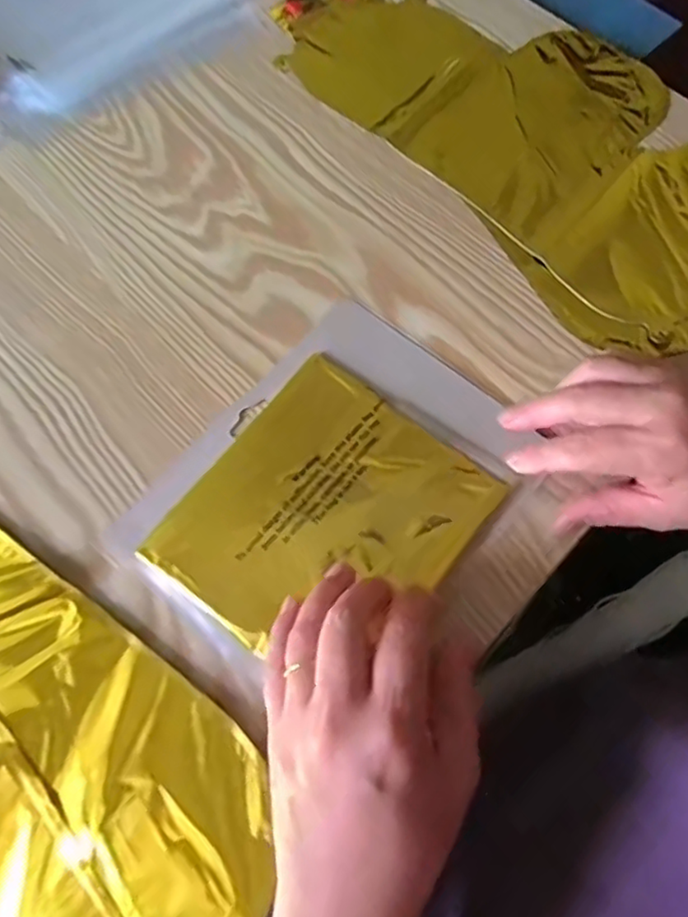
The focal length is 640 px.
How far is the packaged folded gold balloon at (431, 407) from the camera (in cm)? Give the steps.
Endpoints: (221, 659), (488, 392)
True size ≈ 20.4 cm
Size in the image = √((488 − 221)² + (659 − 392)²) = 378 px
Distance from the camera = focal length × true size / size in the image = 640 × 20.4 / 378 = 34.5 cm
